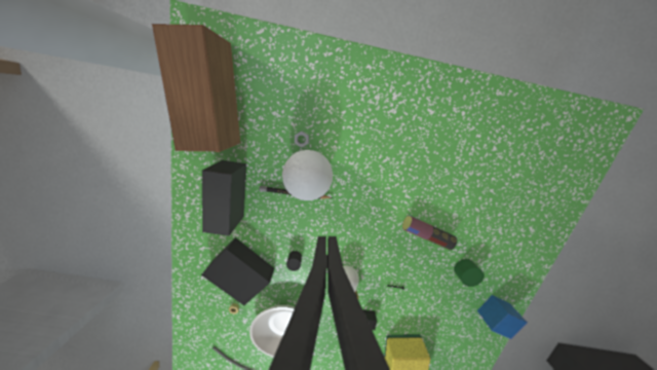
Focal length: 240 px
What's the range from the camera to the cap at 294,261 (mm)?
~314 mm
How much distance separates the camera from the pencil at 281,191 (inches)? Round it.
~12 in
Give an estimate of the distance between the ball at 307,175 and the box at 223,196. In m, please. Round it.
~0.09 m
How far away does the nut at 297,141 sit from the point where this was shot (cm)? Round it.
~28 cm
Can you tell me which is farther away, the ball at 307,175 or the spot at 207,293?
the spot at 207,293
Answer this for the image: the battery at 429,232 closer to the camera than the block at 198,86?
nope
